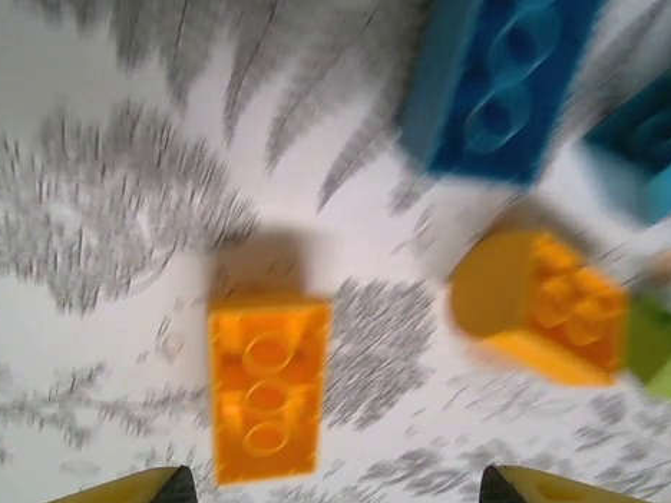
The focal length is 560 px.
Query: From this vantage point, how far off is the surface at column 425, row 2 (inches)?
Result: 5.4
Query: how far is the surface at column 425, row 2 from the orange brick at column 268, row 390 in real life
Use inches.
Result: 4.2
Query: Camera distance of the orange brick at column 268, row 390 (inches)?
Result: 6.1
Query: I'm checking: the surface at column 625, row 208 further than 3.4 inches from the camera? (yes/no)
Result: yes
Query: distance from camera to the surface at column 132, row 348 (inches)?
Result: 6.3
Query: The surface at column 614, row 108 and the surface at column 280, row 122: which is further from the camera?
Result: surface at column 614, row 108
